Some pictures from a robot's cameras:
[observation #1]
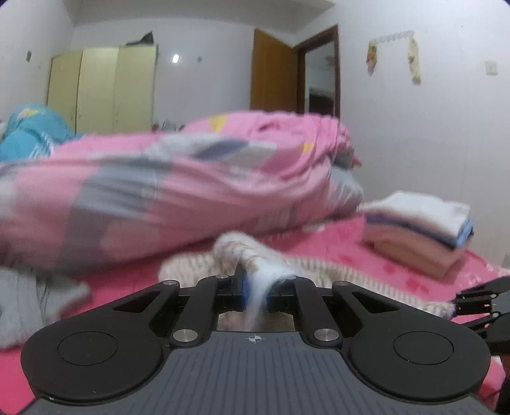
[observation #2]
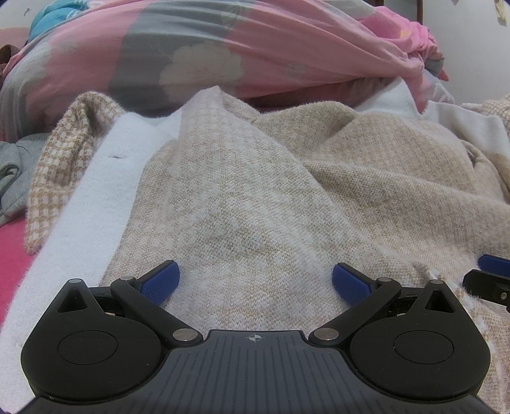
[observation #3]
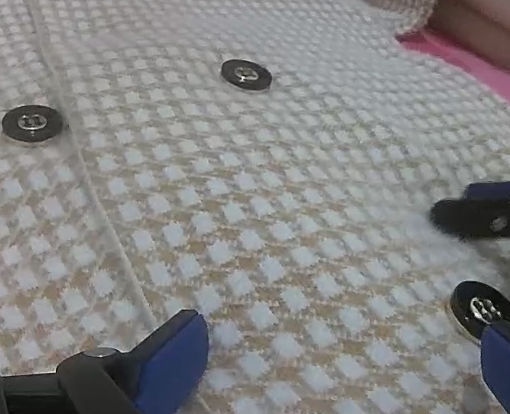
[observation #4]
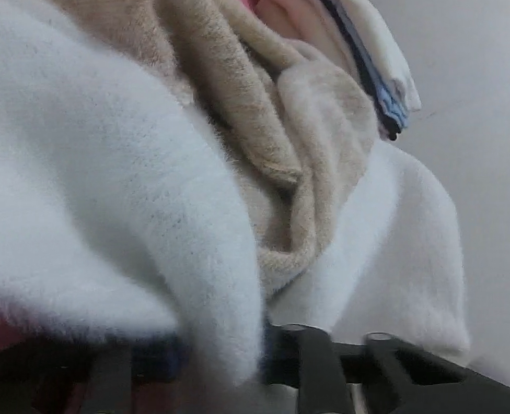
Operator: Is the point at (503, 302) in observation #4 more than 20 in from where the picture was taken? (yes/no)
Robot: Yes
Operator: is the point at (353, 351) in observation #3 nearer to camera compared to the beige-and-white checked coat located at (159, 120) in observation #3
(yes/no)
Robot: Yes
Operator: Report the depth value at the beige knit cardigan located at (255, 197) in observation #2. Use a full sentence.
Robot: The depth of the beige knit cardigan located at (255, 197) in observation #2 is 5.7 in.
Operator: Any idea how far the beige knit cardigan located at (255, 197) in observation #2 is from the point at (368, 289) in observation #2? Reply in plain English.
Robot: Straight-line distance, the beige knit cardigan located at (255, 197) in observation #2 to the point at (368, 289) in observation #2: 3.3 in.
